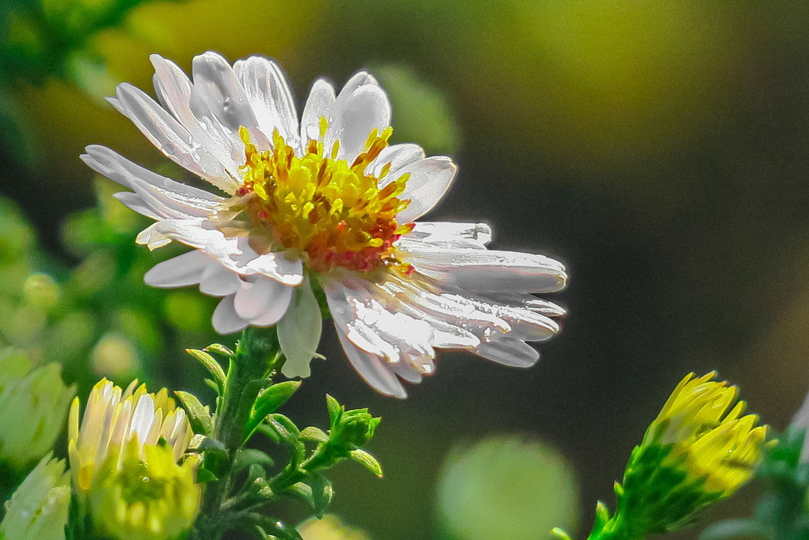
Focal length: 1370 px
> Now find how far the spot at pixel (219, 170) is from the white petal near (490, 269). Give it in cm. Return JSON.
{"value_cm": 1}
> Give the depth of the yellow disc floret near (326, 202) relative to the camera. Give it in cm. Return JSON.
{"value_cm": 4}
> Does the white petal near (490, 269) lie beyond 2 centimetres of the camera? Return JSON.
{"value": true}
> So how far away from us is the white flower near (320, 222) in this picture? Give it in cm. Return JSON.
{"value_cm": 4}
> Is the spot at pixel (228, 411) less than 8.4 centimetres out from the lens? Return JSON.
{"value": true}
> Taking 2.1 centimetres as the threshold, is the spot at pixel (345, 419) beyond it from the camera? Return JSON.
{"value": true}
> The spot at pixel (96, 454) is how far from the camera? Give it in cm. Return JSON.
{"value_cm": 3}
